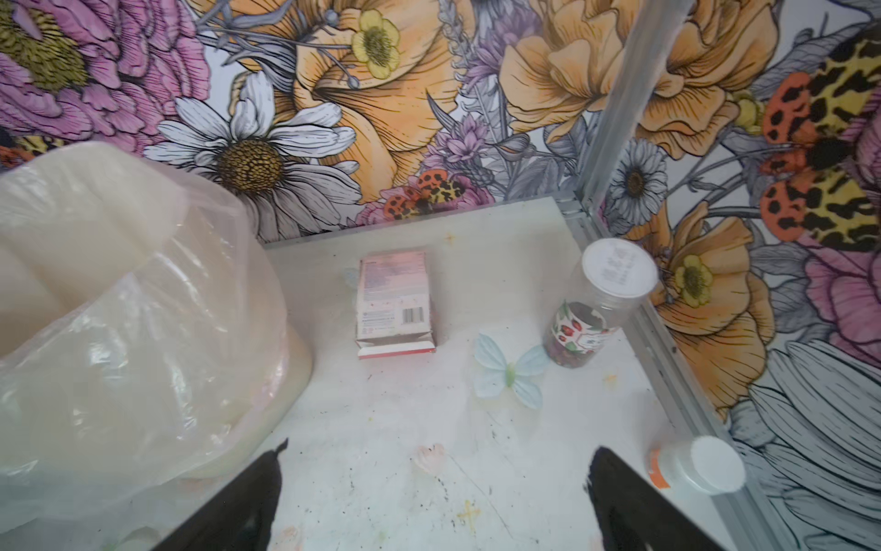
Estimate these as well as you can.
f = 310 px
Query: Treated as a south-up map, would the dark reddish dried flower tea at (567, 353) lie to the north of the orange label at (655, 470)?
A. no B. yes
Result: A. no
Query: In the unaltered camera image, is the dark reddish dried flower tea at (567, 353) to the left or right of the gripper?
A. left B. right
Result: B. right
